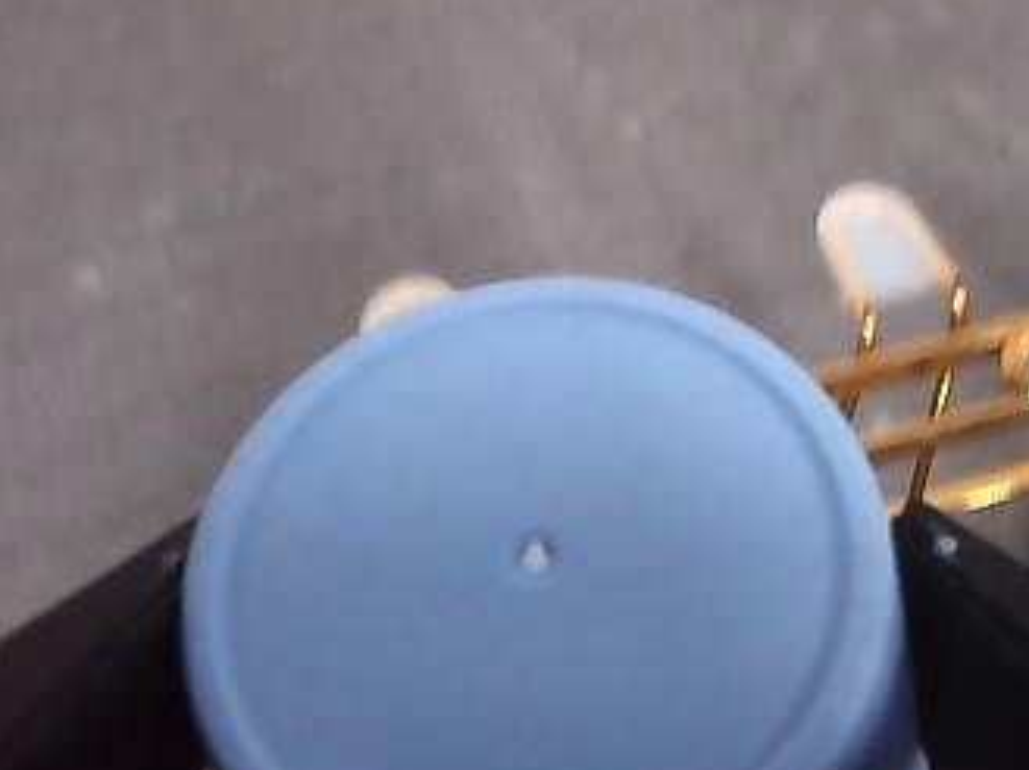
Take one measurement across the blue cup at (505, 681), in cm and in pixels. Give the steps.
Real span ≈ 5.0 cm
Edge pixels: (205, 726), (901, 623)
Apparent span = sqrt((901 - 205)^2 + (726 - 623)^2) = 704 px
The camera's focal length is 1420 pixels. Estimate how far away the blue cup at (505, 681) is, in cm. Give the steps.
Distance = focal length * real span / apparent span = 1420 * 5.0 / 704 = 10.1 cm
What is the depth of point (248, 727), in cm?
10.0
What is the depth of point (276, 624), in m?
0.105
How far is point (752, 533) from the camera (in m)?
0.105
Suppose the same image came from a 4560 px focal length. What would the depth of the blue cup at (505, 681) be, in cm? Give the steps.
Distance = focal length * real span / apparent span = 4560 * 5.0 / 704 = 32.4 cm
